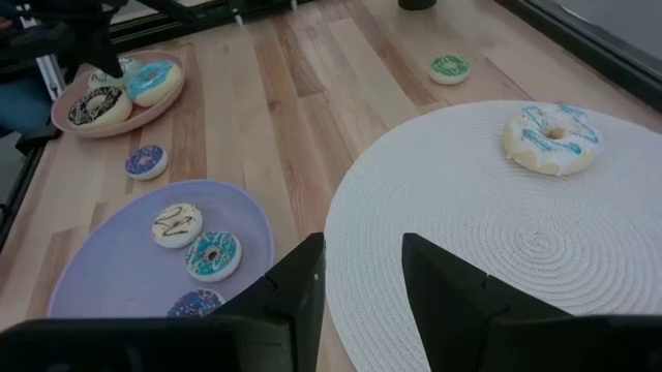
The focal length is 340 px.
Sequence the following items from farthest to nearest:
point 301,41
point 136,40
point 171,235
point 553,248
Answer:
point 136,40 > point 301,41 > point 171,235 > point 553,248

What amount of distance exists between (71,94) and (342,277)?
52.7cm

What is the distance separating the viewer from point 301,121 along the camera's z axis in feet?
1.401

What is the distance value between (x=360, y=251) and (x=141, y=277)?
20.2 centimetres

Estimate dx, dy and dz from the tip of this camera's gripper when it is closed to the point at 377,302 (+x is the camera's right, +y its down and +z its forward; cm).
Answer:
(2.5, 7.5, 16.2)

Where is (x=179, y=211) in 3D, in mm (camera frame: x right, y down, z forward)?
(-153, 25, 335)

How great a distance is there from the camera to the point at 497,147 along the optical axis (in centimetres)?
35.4

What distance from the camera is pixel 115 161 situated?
1.404 feet

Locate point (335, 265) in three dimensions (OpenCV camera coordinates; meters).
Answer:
(0.002, 0.069, 0.297)

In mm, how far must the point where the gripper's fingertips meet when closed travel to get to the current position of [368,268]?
190

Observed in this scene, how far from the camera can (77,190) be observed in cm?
40.5

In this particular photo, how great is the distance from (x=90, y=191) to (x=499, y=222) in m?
0.450

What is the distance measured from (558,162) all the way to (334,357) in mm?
257

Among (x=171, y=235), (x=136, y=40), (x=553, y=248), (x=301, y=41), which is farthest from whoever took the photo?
(x=136, y=40)

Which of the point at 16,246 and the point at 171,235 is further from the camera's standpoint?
the point at 16,246

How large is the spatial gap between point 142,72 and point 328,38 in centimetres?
28.6

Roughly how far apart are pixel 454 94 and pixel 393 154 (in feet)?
0.415

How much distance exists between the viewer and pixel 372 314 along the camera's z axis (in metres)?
0.266

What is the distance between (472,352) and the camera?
65 mm

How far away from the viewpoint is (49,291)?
1.052ft

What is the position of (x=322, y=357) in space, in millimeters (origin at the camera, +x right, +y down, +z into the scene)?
(-8, 128, 252)

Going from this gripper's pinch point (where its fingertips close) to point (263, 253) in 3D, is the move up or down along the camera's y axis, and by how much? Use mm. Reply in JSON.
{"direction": "down", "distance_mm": 42}

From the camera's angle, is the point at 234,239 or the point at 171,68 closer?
the point at 234,239

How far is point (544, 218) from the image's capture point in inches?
11.67

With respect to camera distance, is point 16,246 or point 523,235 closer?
point 523,235

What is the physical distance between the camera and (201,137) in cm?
43.4

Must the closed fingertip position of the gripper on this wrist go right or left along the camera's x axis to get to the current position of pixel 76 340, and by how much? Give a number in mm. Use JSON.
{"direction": "left", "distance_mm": 38}
